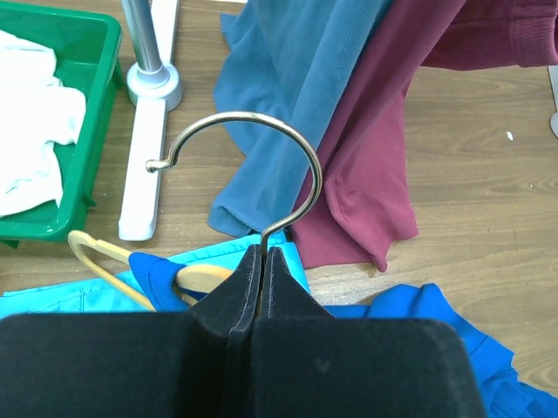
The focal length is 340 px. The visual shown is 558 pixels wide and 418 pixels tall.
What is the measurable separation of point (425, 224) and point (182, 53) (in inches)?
14.39

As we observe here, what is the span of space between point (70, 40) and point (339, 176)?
0.333 metres

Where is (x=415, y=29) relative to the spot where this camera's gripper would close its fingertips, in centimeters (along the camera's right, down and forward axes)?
(8.0, -11.9, 3.6)

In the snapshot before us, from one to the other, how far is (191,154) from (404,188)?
243 mm

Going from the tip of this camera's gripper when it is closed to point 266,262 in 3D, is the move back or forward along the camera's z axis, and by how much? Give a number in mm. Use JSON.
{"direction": "back", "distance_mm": 23}

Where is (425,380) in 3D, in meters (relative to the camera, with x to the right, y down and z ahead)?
(0.013, 0.015, 0.030)

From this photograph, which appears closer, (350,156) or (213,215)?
(350,156)

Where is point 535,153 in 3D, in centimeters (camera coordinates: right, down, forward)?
(34.4, -8.0, 45.6)

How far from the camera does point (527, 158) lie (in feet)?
1.478

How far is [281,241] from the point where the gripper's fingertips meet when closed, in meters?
0.178

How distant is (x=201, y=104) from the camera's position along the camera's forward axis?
407 millimetres

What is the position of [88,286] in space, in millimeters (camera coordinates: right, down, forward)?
(-166, 63, 291)

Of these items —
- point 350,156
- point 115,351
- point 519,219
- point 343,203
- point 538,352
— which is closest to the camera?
point 115,351

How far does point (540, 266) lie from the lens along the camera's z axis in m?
0.391

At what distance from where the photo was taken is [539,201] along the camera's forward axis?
42.7 centimetres

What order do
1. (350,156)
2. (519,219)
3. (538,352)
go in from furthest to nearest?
(519,219)
(538,352)
(350,156)

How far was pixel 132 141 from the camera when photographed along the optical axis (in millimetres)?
351

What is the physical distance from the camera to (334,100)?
199 mm

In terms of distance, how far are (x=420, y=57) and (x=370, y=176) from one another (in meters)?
0.185

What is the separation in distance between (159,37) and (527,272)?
0.515 metres

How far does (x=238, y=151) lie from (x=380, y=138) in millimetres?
166

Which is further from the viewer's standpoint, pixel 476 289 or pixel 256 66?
pixel 256 66

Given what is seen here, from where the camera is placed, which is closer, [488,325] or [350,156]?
[350,156]

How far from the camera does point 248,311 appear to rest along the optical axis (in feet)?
0.266

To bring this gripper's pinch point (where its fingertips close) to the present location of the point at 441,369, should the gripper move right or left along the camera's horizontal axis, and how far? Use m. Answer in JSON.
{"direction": "right", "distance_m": 0.021}

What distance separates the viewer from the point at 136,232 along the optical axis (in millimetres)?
313

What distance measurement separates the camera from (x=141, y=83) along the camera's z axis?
36.8 cm
